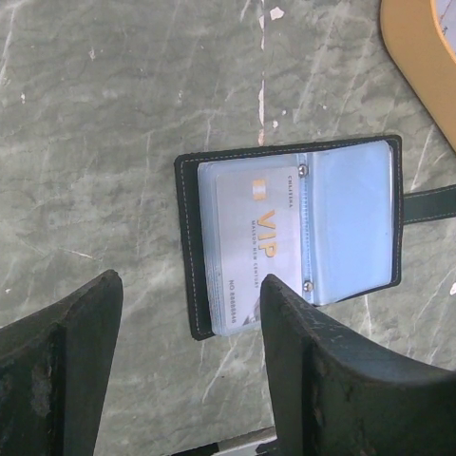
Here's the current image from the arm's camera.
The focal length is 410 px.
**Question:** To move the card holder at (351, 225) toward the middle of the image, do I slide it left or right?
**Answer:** left

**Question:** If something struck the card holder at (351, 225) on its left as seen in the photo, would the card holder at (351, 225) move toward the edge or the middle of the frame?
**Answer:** the edge

